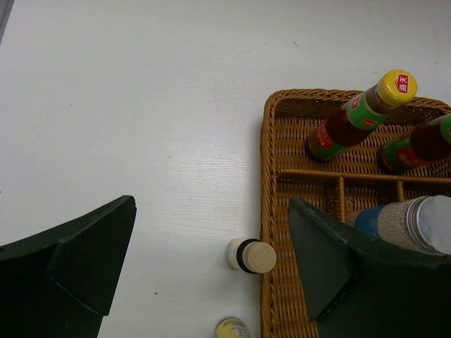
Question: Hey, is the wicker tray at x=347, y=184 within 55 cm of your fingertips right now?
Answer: Yes.

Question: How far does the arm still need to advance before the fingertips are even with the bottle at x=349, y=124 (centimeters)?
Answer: 16.0 cm.

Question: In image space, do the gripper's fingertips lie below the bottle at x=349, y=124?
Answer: Yes.

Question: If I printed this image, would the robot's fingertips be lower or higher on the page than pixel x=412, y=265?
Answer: Higher.

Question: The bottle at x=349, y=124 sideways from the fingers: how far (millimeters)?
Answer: 153 mm to the right.

